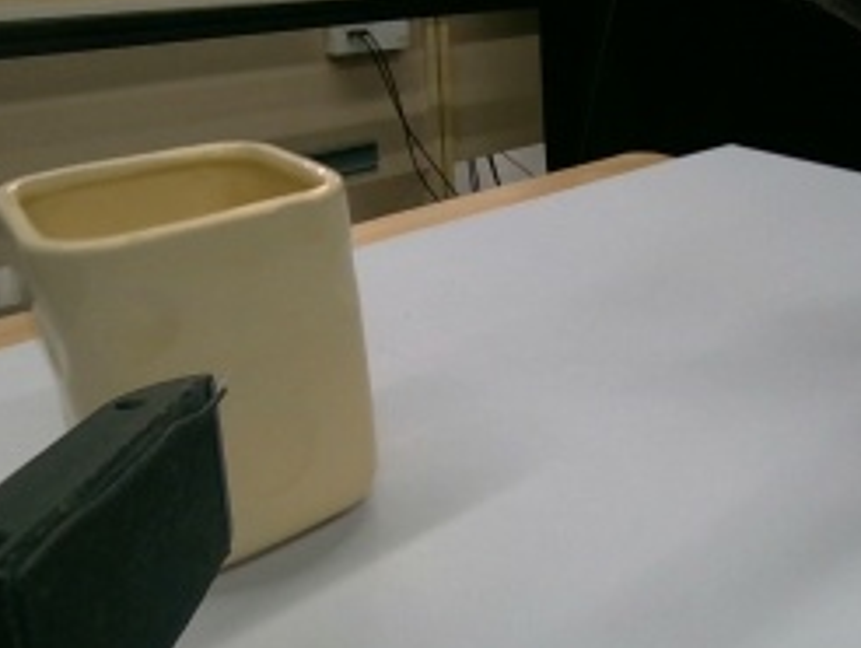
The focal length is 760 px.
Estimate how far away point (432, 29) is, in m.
1.60
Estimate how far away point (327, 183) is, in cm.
20.9
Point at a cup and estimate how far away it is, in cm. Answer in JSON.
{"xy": [180, 243], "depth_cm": 18.2}
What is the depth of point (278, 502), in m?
0.23
